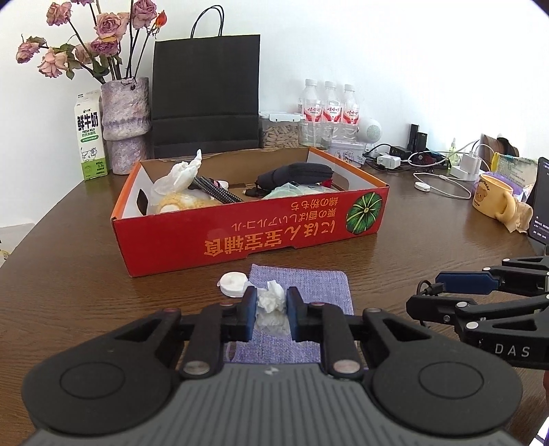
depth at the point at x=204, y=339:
7.2 cm.
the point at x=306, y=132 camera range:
59.7 cm.
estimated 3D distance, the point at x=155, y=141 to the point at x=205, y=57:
23.1 cm.
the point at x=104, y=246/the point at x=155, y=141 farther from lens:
The point at x=155, y=141.
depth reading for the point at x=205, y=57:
47.4 cm.
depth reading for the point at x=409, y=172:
65.1 cm.
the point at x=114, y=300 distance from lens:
21.3 cm.
